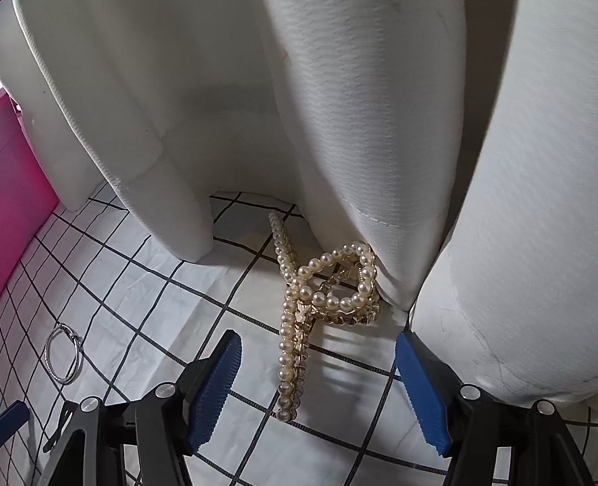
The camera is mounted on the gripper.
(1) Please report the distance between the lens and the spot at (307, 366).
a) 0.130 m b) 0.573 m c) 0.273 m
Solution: a
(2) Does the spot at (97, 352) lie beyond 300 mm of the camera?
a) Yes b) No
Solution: b
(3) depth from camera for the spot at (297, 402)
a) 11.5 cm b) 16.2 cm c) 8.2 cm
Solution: a
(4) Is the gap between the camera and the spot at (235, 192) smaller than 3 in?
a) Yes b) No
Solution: b
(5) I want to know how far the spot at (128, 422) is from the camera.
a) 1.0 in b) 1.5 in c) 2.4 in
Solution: c
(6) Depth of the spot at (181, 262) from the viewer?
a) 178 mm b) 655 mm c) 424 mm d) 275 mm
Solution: a
